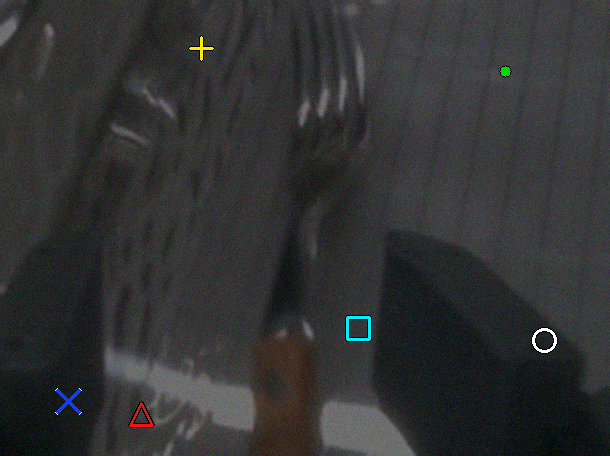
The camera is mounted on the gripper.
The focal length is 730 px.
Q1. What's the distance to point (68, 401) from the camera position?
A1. 0.074 m

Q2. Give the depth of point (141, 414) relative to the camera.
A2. 0.181 m

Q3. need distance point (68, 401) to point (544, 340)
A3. 0.049 m

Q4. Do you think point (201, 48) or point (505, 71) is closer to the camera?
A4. point (201, 48)

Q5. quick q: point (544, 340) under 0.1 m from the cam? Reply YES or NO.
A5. YES

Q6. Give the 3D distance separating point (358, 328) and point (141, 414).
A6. 0.060 m

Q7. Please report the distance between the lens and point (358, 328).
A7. 0.194 m

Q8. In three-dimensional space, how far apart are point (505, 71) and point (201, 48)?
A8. 0.096 m

